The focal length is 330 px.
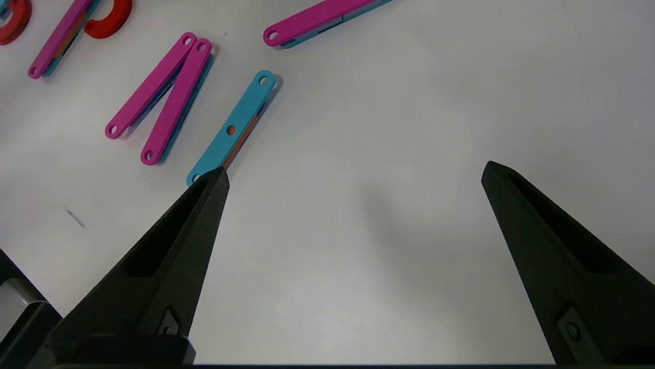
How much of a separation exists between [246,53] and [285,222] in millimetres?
166

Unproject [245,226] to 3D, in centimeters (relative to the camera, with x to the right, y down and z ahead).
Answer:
(-6.8, 3.0, 26.7)

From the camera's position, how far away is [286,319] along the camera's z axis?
24.0 centimetres

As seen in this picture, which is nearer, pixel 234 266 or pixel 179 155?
pixel 234 266

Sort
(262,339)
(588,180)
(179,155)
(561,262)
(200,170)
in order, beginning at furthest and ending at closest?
1. (179,155)
2. (200,170)
3. (262,339)
4. (588,180)
5. (561,262)

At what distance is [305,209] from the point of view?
0.842 feet

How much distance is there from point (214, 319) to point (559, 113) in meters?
0.289

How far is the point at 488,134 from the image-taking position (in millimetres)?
233

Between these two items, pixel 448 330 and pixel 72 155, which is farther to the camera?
pixel 72 155

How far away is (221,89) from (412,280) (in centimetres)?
23.5

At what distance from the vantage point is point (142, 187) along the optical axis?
307 millimetres

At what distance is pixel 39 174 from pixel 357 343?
0.372m

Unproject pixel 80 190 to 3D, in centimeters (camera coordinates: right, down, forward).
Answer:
(-24.9, 0.1, 32.9)

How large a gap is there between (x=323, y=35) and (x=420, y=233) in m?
0.189

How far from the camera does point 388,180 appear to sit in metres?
0.244

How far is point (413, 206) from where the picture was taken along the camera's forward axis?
0.235 metres

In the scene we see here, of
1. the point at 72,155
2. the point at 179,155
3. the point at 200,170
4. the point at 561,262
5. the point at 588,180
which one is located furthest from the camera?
the point at 72,155

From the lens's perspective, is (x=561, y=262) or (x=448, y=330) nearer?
(x=561, y=262)

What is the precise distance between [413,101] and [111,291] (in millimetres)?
231

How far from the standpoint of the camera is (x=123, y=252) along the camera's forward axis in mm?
296

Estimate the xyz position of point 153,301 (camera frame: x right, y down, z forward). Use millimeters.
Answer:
(-38, 24, 71)

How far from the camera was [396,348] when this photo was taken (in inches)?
8.49

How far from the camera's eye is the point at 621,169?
206 mm
